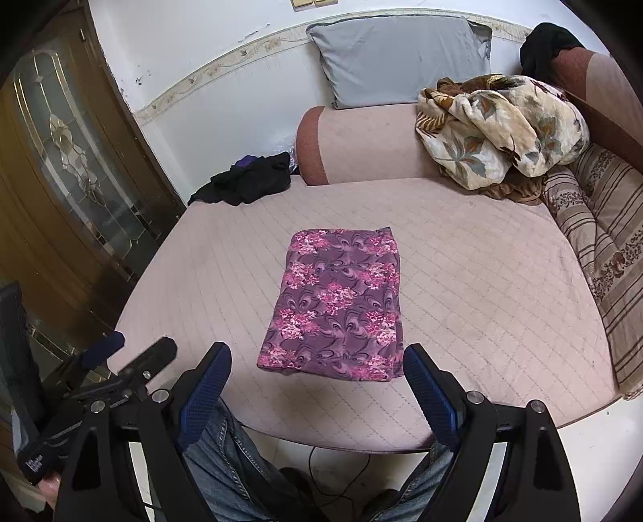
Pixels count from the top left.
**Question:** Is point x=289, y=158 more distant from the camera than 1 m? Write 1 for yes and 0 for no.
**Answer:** 0

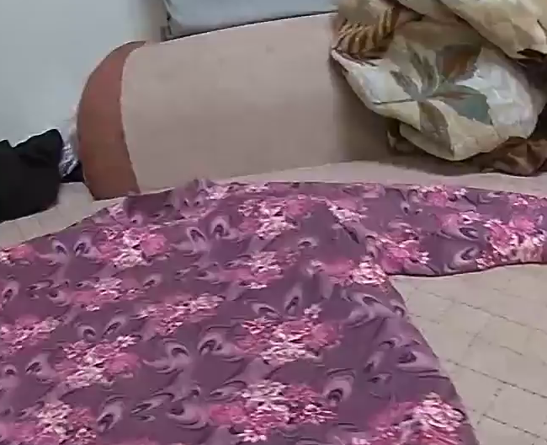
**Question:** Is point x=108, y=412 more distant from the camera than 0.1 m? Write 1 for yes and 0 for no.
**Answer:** 1

